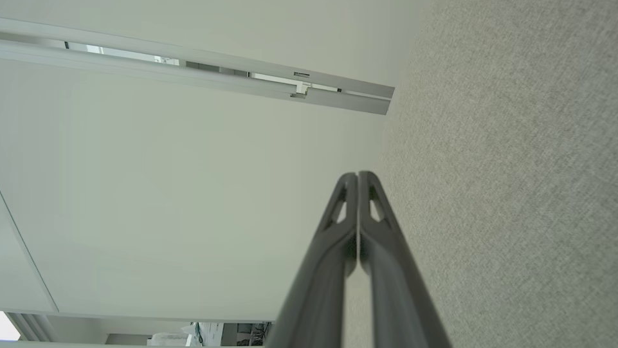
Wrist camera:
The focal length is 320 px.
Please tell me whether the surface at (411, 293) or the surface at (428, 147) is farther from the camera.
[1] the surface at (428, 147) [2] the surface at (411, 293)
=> 1
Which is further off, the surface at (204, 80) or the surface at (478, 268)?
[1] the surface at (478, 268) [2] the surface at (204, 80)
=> 2
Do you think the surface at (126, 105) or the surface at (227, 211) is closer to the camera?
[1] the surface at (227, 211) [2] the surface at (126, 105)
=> 2
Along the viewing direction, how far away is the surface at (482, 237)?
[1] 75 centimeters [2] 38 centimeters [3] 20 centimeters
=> 3
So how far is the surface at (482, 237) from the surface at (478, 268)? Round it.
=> 2 centimeters
